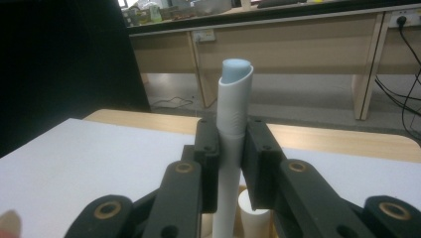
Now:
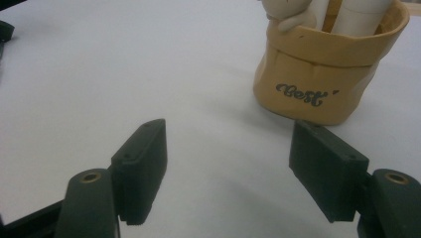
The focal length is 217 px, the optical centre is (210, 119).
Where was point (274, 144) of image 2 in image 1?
out of view
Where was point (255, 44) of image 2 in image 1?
hidden
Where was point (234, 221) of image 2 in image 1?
out of view
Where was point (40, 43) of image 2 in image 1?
[18, 206]
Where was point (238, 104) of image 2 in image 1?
out of view
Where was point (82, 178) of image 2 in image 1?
on the gripper
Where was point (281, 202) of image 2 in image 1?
out of view
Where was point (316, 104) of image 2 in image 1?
out of view
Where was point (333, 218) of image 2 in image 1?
on the gripper
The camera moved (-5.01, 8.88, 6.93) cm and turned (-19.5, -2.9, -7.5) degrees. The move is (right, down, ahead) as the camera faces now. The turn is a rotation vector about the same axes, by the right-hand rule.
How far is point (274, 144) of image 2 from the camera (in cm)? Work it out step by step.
In image 1: out of view, so can't triangulate
Depth ≈ 16.7 cm
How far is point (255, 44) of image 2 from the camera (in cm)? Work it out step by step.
In image 1: hidden, so can't triangulate
Depth ≈ 26.2 cm
